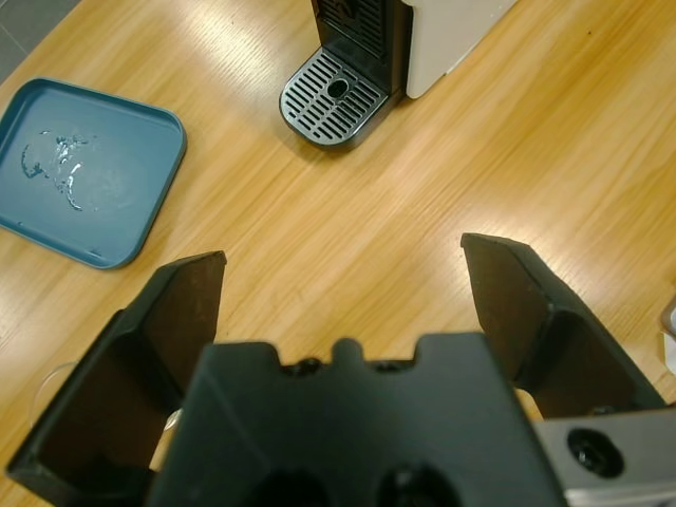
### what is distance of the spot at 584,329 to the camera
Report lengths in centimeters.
7.0

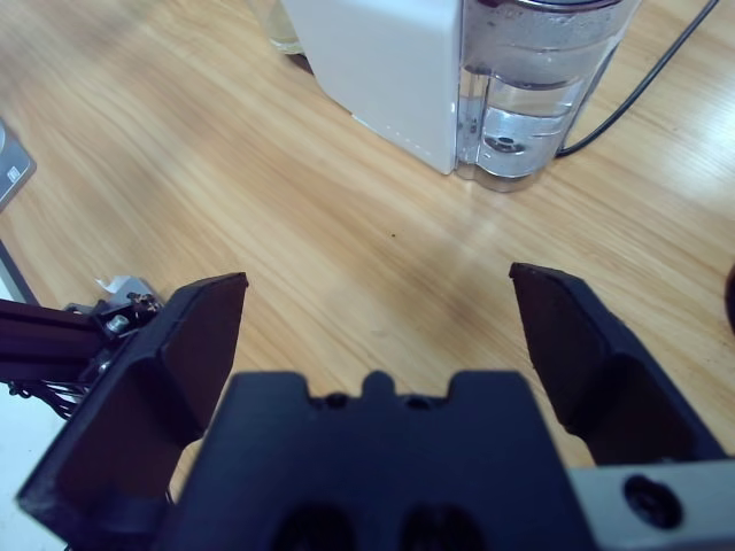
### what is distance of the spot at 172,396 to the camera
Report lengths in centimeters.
7.7

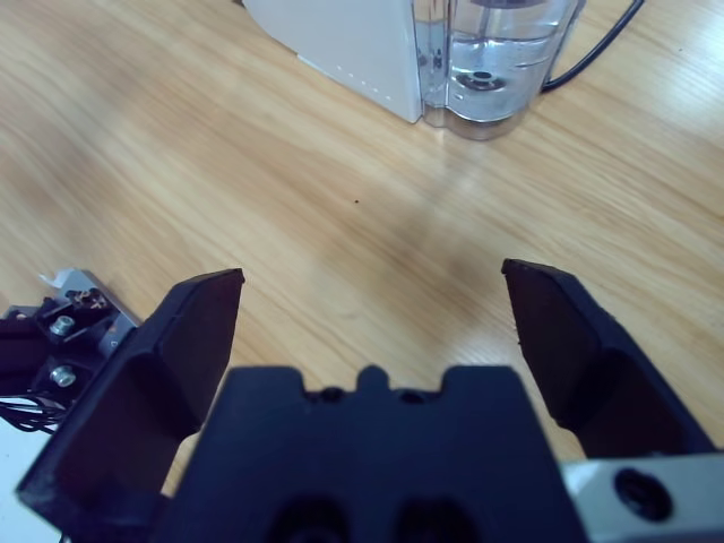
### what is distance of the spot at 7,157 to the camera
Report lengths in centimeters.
35.4

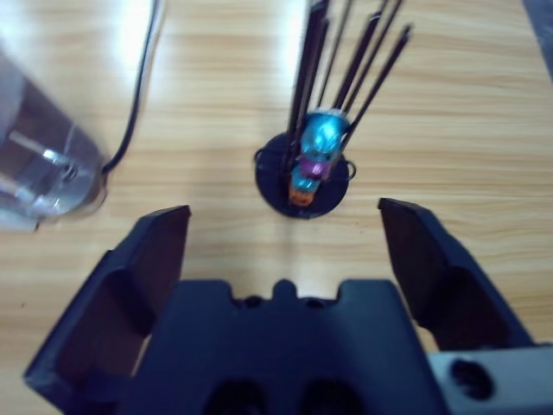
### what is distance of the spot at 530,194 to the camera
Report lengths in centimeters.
32.6

